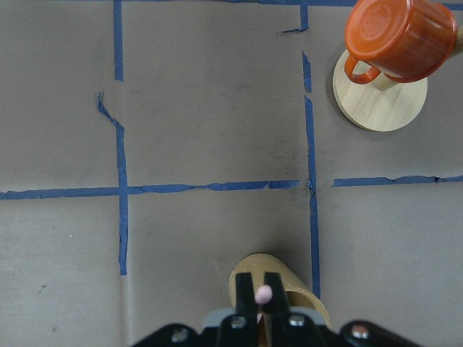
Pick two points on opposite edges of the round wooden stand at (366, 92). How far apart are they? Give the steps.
Actual size ~ 12.2 cm
Edge pixels: (333, 81), (419, 112)
Apparent size = sqrt((419 - 333)**2 + (112 - 81)**2) = 91 px
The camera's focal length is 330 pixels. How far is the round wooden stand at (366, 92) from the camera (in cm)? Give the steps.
Depth = focal length * actual size / apparent size = 330 * 12.2 / 91 = 44.2 cm
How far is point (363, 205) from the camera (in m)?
0.436
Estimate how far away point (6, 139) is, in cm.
39.0
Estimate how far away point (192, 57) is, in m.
0.416
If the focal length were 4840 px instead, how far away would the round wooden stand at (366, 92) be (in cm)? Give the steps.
Depth = focal length * actual size / apparent size = 4840 * 12.2 / 91 = 648.9 cm
